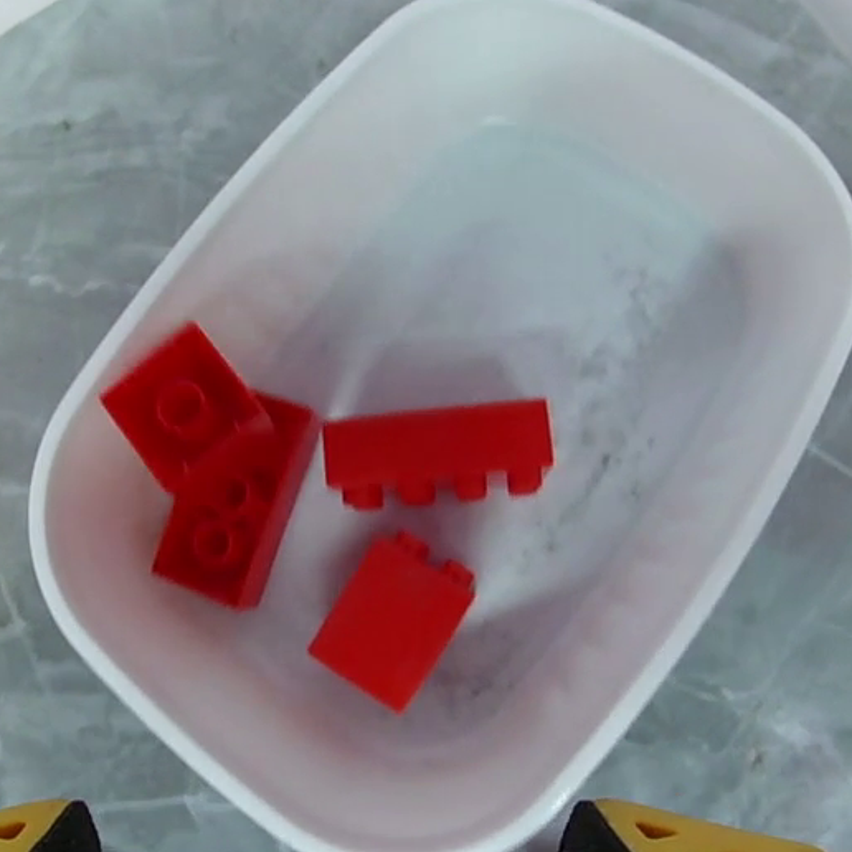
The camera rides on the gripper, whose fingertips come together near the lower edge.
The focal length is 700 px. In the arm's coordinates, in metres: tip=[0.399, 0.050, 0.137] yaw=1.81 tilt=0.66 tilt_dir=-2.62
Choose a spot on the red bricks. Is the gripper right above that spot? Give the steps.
Red bricks: at (395, 628)
Spot straight below the gripper: (415, 710)
Gap right in the image ≈ -0.003 m
Gap up in the image ≈ 0.027 m
Image right, in the arm's axes = (cos(yaw), sin(yaw)) = (cos(1.81), sin(1.81)) = (-0.237, 0.972)
Image up, in the arm's axes = (-sin(yaw), cos(yaw)) = (-0.972, -0.237)
Move = gap right · image right + gap up · image up = -0.003 · (-0.237, 0.972) + 0.027 · (-0.972, -0.237) = (-0.026, -0.009) m
Goal = tip + move = (0.399, 0.050) + (-0.026, -0.009) = (0.373, 0.041) m
Length of the move = √((-0.026)² + (-0.009)²) = 0.028 m
Lined up (within 0.02 m)? 0.028 ≥ 0.02, so no
